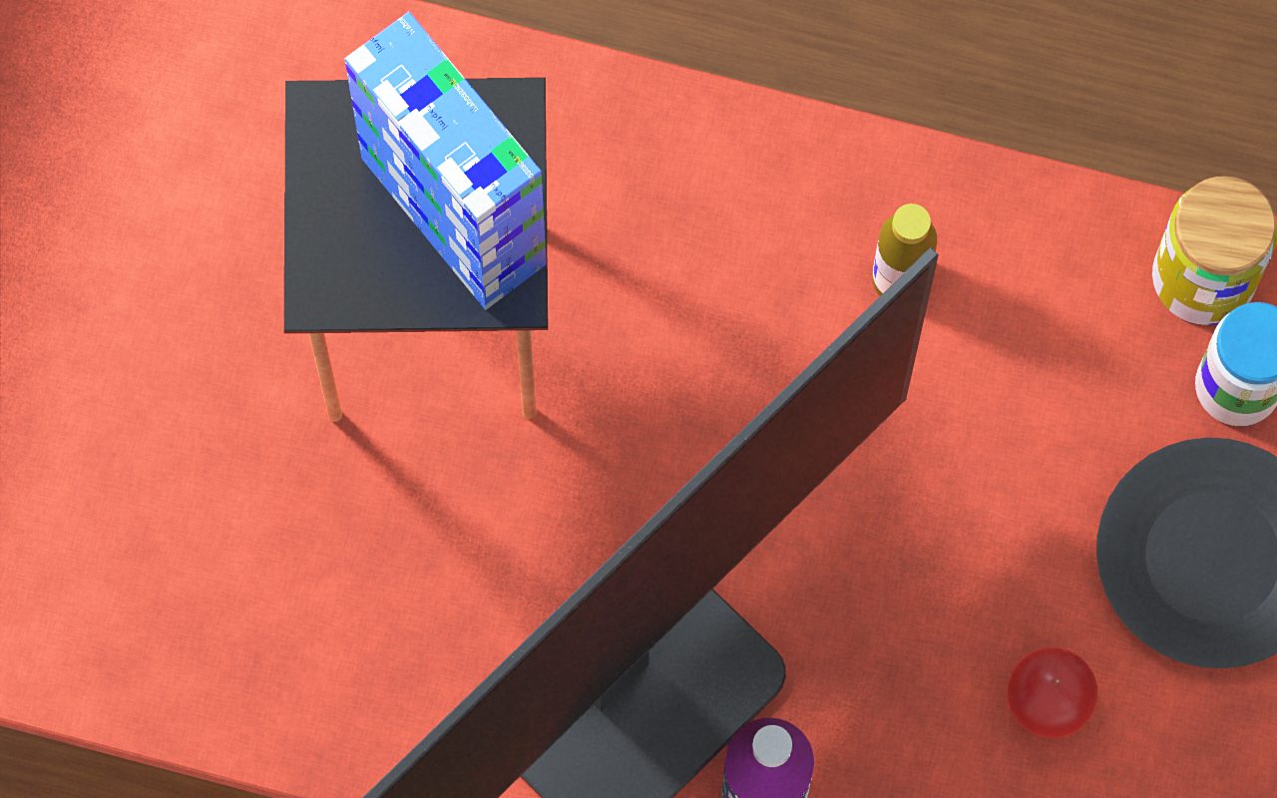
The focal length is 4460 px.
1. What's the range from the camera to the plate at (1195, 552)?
3.7 meters.
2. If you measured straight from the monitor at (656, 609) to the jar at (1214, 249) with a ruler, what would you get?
0.6 meters.
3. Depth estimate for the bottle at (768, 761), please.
3.4 meters.
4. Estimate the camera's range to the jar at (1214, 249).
3.6 meters.
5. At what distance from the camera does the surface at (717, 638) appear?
3.6 meters.
